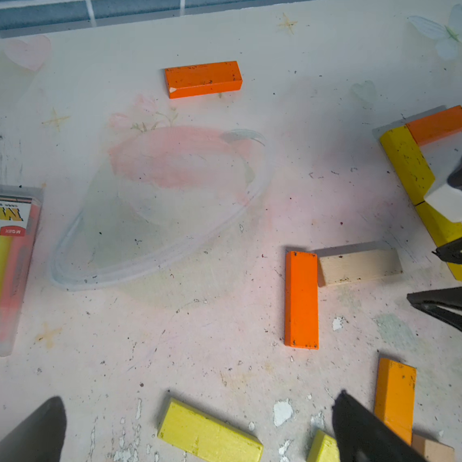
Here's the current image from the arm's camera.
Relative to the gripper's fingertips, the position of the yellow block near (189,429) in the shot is lower.
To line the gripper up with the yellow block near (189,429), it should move 0.9 cm to the left and 15.3 cm down.
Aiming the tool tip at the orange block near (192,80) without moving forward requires 0.9 cm to the left and 10.2 cm up.
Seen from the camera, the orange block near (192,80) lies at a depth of 32.0 cm.
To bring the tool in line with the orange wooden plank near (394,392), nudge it right.
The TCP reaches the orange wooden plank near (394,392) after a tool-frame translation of 18.4 cm to the right, 14.6 cm down and 10.7 cm forward.
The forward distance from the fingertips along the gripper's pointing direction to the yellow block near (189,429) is 7.9 cm.
